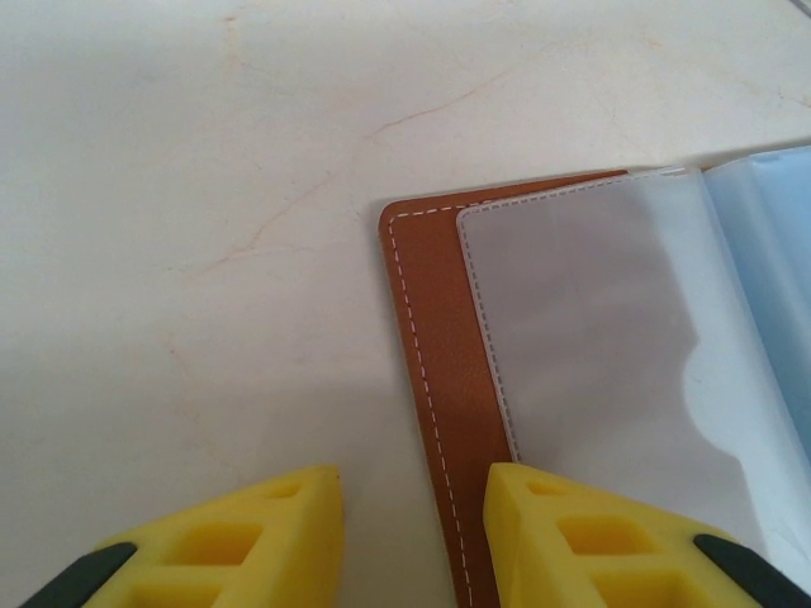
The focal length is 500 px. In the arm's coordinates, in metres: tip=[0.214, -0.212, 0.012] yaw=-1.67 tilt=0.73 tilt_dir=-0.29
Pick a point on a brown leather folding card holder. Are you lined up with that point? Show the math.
Brown leather folding card holder: pixel (437, 342)
Where the gripper would land if it went straight down: (414, 488)
Offset right in the image ≈ 0.005 m
Offset up in the image ≈ 0.028 m
Image right, in the arm's axes = (cos(yaw), sin(yaw)) = (cos(-1.67), sin(-1.67)) = (-0.099, -0.995)
Image up, in the arm's axes = (-sin(yaw), cos(yaw)) = (0.995, -0.099)
Move = offset right × image right + offset up × image up = 0.005 × (-0.099, -0.995) + 0.028 × (0.995, -0.099) = (0.027, -0.008) m
Target = tip + move = (0.214, -0.212) + (0.027, -0.008) = (0.241, -0.220) m
Distance to move = √(0.027² + (-0.008)²) = 0.028 m
Lined up (within 0.02 m)? 0.028 ≥ 0.02, so no
